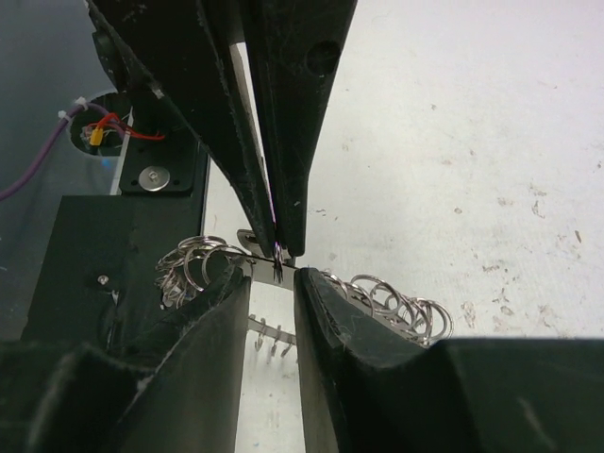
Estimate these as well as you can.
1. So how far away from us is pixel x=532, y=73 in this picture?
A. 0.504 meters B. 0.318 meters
A. 0.504 meters
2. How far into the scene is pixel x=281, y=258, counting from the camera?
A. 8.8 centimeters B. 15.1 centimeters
B. 15.1 centimeters
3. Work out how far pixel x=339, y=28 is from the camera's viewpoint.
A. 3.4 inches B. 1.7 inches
A. 3.4 inches
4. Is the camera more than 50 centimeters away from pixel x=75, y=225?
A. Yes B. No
B. No
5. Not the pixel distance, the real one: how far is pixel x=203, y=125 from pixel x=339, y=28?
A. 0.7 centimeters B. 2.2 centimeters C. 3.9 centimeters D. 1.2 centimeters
C. 3.9 centimeters
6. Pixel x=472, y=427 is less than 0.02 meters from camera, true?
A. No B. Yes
A. No
